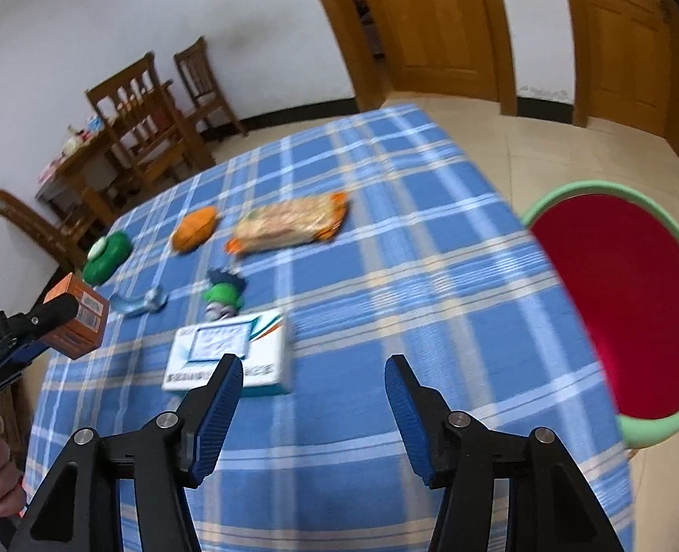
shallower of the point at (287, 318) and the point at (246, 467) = The point at (246, 467)
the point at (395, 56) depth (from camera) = 65.2in
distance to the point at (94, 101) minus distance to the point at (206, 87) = -41.4in
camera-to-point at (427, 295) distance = 7.1in
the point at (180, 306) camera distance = 9.5in
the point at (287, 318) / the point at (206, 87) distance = 95.6in
